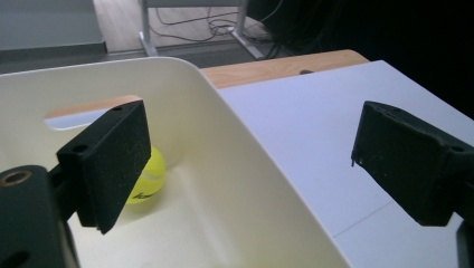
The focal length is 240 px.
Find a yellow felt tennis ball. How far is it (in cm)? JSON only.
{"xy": [150, 181], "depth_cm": 22.8}
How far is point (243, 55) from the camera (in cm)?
189.3
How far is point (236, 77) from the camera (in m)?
0.517
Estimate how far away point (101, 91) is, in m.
0.214
